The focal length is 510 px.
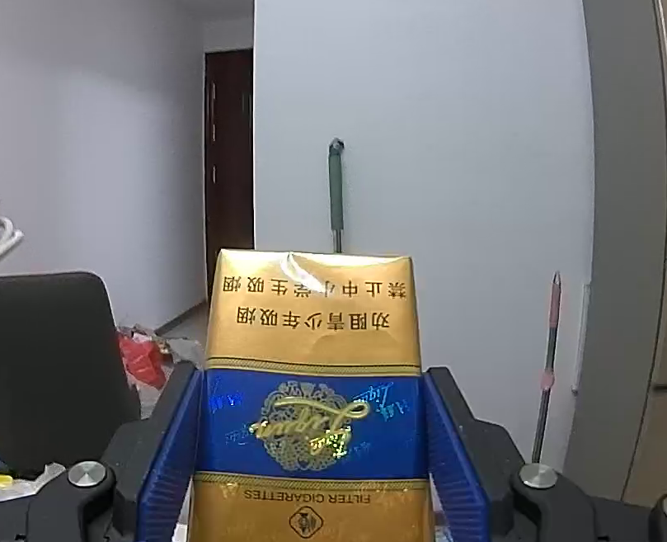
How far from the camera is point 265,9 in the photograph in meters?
1.299

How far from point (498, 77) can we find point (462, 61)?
0.343 feet

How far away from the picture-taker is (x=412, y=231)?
1345 mm

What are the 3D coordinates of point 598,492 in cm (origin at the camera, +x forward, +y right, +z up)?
(106.8, 67.2, -56.4)

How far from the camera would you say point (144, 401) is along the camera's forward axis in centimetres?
237.0

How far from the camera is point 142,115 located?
3.044 m

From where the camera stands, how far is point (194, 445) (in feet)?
0.337

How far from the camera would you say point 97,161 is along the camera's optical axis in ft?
8.542

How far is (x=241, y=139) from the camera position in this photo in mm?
4023

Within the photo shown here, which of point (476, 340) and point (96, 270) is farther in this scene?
point (96, 270)

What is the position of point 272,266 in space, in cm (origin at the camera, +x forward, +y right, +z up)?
(12.7, -1.5, 0.1)

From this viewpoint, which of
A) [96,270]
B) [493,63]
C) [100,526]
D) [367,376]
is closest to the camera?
[100,526]

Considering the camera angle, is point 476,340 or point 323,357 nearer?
point 323,357

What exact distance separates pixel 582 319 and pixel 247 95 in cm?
338.0

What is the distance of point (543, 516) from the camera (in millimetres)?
70

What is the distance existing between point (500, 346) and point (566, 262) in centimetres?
29.6

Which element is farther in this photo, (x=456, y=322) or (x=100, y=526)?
(x=456, y=322)

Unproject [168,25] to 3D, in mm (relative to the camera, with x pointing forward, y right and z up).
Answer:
(3275, -1200, 1803)

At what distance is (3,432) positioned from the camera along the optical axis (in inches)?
37.97

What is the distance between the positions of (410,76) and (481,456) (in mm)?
1326

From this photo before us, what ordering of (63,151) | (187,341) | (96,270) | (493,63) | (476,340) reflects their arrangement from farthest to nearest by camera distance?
(187,341)
(96,270)
(63,151)
(476,340)
(493,63)

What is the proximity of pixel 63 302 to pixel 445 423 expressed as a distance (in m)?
1.062

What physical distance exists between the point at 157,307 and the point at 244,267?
3.505 metres
